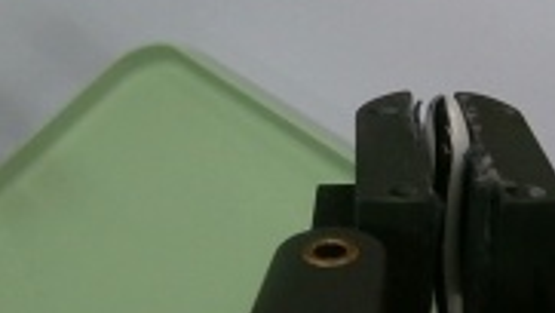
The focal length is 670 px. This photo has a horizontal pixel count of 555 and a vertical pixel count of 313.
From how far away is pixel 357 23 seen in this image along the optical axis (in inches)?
15.21

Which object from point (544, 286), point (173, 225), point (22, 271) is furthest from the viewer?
point (22, 271)

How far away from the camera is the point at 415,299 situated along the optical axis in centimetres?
8.1

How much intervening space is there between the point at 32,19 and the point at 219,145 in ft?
0.789

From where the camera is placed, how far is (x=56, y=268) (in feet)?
1.213

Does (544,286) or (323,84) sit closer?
(544,286)

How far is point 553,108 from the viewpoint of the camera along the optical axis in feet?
0.972

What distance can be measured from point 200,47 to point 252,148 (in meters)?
0.105

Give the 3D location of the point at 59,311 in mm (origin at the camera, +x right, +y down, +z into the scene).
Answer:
(-105, 77, 351)

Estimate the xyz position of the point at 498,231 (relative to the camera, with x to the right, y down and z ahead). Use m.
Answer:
(0.026, 0.009, 0.077)

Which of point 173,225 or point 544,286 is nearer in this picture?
point 544,286

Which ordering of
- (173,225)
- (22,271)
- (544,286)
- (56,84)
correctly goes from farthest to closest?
1. (56,84)
2. (22,271)
3. (173,225)
4. (544,286)

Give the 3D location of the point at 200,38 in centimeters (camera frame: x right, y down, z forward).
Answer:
(-4.6, -7.4, 43.9)

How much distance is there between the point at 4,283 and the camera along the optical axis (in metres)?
0.380

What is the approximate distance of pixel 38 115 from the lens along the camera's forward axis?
46.1cm

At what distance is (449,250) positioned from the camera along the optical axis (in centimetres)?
9.3

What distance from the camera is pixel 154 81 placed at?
42.4 cm

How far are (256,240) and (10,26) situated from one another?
31.7cm

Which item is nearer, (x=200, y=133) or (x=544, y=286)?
(x=544, y=286)

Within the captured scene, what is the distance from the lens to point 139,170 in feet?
1.266

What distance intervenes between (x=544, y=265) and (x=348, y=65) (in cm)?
30.1

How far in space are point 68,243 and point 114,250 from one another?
0.106 ft

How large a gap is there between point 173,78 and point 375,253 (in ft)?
1.170
